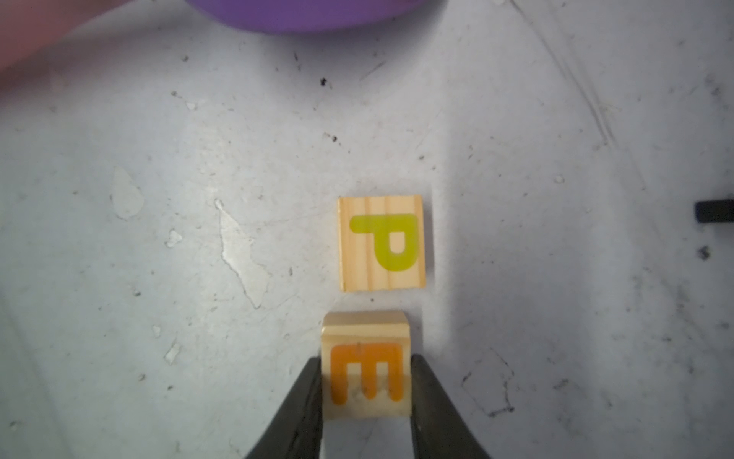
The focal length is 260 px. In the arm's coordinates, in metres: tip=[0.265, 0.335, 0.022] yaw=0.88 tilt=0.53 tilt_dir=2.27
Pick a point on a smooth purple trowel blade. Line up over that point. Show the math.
Smooth purple trowel blade: at (276, 16)
Going straight down, the gripper lands at: (364, 372)
Error right in the picture: about -0.028 m
Error up in the picture: about 0.103 m
Picture right, in the arm's axes = (cos(yaw), sin(yaw)) = (cos(0.88), sin(0.88)) = (0.637, 0.771)
Picture up, in the arm's axes = (-sin(yaw), cos(yaw)) = (-0.771, 0.637)
Move = error right * picture right + error up * picture up = -0.028 * (0.637, 0.771) + 0.103 * (-0.771, 0.637) = (-0.097, 0.044) m
New position = tip + move = (0.265, 0.335) + (-0.097, 0.044) = (0.168, 0.379) m
Distance to move = sqrt((-0.097)^2 + 0.044^2) = 0.107 m
Lined up to begin with (within 0.02 m)? 0.107 >= 0.02, so no
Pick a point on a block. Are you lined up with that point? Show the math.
Block: at (380, 223)
Going straight down, the gripper lands at: (364, 372)
Error right in the picture: about 0.004 m
Error up in the picture: about 0.051 m
Picture right, in the arm's axes = (cos(yaw), sin(yaw)) = (cos(0.88), sin(0.88)) = (0.637, 0.771)
Picture up, in the arm's axes = (-sin(yaw), cos(yaw)) = (-0.771, 0.637)
Move = error right * picture right + error up * picture up = 0.004 * (0.637, 0.771) + 0.051 * (-0.771, 0.637) = (-0.037, 0.036) m
New position = tip + move = (0.265, 0.335) + (-0.037, 0.036) = (0.228, 0.371) m
Distance to move = sqrt((-0.037)^2 + 0.036^2) = 0.052 m
Lined up (within 0.02 m)? 0.052 >= 0.02, so no
